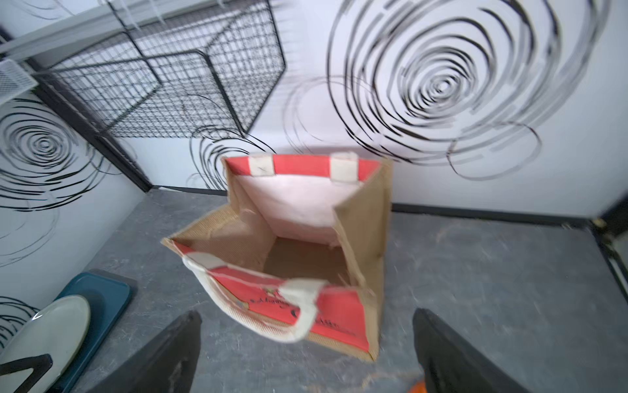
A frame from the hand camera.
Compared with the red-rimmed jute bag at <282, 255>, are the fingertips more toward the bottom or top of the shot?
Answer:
The fingertips are nearer the bottom of the shot than the red-rimmed jute bag at <282, 255>.
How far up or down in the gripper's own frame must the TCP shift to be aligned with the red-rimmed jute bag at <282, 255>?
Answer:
The gripper should go 0.231 m down.
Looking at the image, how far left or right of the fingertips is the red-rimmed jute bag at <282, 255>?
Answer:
My estimate is 0.058 m to the left.
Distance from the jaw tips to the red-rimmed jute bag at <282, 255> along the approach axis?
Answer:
0.306 m in the pointing direction.
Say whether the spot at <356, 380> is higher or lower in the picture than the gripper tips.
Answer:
The spot at <356, 380> is lower in the picture.
